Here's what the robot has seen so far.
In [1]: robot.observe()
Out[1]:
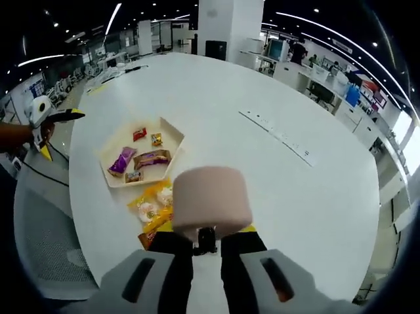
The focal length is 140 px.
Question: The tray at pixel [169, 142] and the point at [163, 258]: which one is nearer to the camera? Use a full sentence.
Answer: In the depth comparison of the tray at pixel [169, 142] and the point at [163, 258], the closer one is the point at [163, 258].

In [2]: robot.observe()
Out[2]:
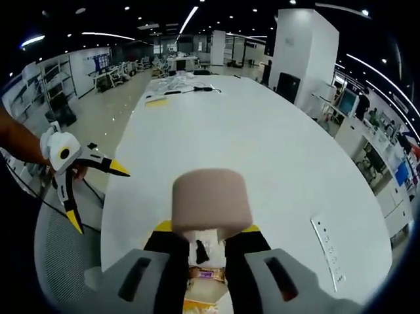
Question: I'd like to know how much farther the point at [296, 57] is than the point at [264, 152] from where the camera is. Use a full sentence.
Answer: In this image, the point at [296, 57] is behind the point at [264, 152] by roughly 120.0 centimeters.

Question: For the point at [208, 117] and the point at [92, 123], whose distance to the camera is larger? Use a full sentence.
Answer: From the camera's viewpoint, the farther of the point at [208, 117] and the point at [92, 123] is the point at [92, 123].

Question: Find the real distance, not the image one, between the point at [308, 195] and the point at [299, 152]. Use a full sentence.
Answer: The straight-line distance between the point at [308, 195] and the point at [299, 152] is 21.8 centimeters.

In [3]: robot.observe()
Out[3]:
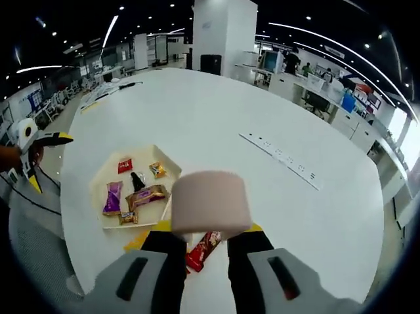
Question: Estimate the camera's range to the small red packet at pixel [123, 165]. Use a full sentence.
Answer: The range from the camera to the small red packet at pixel [123, 165] is 29.2 centimeters.

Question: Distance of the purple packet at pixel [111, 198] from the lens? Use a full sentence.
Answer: The camera is separated from the purple packet at pixel [111, 198] by 22.0 centimeters.

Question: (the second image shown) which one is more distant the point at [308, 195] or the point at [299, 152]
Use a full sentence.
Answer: As for the point at [308, 195] and the point at [299, 152], the farther away is the point at [299, 152].

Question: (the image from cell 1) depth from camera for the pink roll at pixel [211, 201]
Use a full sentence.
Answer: Measured from the camera, the pink roll at pixel [211, 201] is 5.9 centimeters away.

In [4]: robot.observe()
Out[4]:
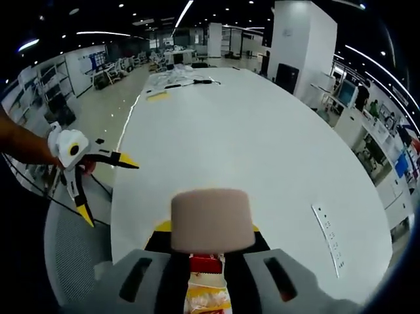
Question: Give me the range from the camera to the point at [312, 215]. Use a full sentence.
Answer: The scene depth at the point at [312, 215] is 30.1 centimeters.

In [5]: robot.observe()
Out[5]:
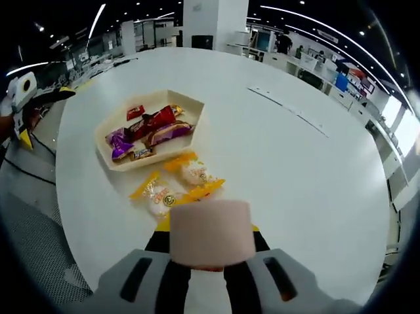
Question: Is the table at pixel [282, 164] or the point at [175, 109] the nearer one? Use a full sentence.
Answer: When the table at pixel [282, 164] and the point at [175, 109] are compared by distance to the camera, the closer is the table at pixel [282, 164].

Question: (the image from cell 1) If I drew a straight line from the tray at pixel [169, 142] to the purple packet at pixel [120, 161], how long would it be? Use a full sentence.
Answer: As the crow flies, the tray at pixel [169, 142] to the purple packet at pixel [120, 161] is 12.8 centimeters.

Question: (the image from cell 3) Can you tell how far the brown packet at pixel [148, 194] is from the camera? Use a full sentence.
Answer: By my estimate, the brown packet at pixel [148, 194] is 23.4 centimeters from the camera.

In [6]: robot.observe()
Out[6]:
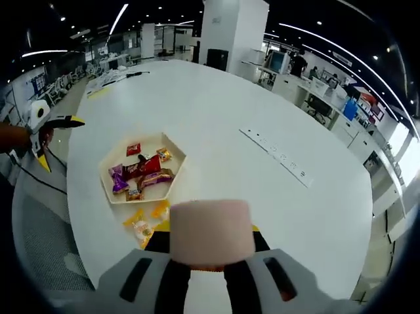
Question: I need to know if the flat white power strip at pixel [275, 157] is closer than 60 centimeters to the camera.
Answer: yes

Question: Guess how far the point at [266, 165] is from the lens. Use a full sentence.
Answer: The point at [266, 165] lies at roughly 36.5 centimeters from the camera.

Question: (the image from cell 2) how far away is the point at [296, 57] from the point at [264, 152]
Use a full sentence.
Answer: Between the point at [264, 152] and the point at [296, 57], the distance is 266.3 centimeters.

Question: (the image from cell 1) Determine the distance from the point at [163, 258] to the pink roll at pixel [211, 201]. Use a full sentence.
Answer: Between the point at [163, 258] and the pink roll at pixel [211, 201], the distance is 3.9 centimeters.

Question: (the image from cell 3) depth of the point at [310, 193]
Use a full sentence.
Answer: By my estimate, the point at [310, 193] is 27.0 centimeters from the camera.

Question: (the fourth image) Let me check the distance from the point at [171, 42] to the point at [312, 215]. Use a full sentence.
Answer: Taking depth into account, the point at [171, 42] and the point at [312, 215] are 716.7 centimeters apart.

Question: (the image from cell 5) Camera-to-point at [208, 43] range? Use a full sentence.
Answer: The picture puts the point at [208, 43] at a depth of 195.8 centimeters.

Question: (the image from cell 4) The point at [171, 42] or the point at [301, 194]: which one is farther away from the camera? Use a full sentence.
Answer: Of the point at [171, 42] and the point at [301, 194], the camera is farther from the point at [171, 42].

